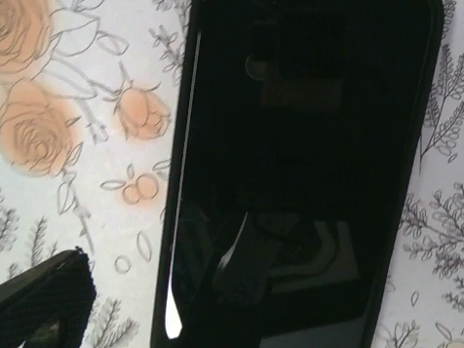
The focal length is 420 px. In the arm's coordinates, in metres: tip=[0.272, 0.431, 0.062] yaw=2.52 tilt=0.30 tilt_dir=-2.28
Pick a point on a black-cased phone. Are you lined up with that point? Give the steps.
Black-cased phone: pixel (299, 129)
Where the gripper would land: (292, 205)
Error right in the image: about 0.002 m
Error up in the image: about 0.026 m
Image right, in the arm's axes = (cos(yaw), sin(yaw)) = (cos(2.52), sin(2.52)) = (-0.813, 0.582)
Image up, in the arm's axes = (-sin(yaw), cos(yaw)) = (-0.582, -0.813)
Move = error right * image right + error up * image up = 0.002 * (-0.813, 0.582) + 0.026 * (-0.582, -0.813) = (-0.017, -0.020) m
Goal = tip + move = (0.272, 0.431) + (-0.017, -0.020) = (0.255, 0.411) m
Length of the move = sqrt((-0.017)^2 + (-0.020)^2) = 0.026 m
Lined up (within 0.02 m)? 0.026 >= 0.02, so no
